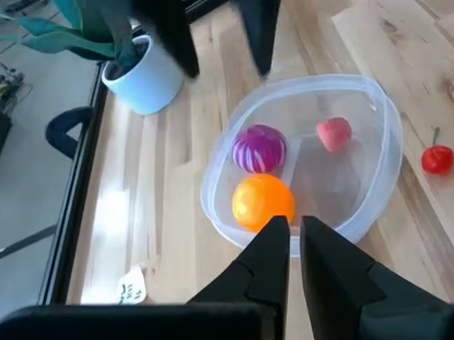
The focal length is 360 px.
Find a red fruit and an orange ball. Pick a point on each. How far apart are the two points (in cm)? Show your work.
Red fruit: at (438, 154), depth ≈ 27.2 cm
Orange ball: at (263, 197), depth ≈ 29.5 cm
Offset across the image ≈ 13.9 cm
Depth offset = 29.5 - 27.2 = 2.3 cm
Distance = √(offset across the image² + depth offset²) = √(13.9² + 2.3²) = 14.1 cm
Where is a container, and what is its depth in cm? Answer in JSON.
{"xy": [341, 182], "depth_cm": 31.4}
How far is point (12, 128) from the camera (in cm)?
330.0
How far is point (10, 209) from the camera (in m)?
2.483
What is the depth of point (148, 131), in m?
0.507
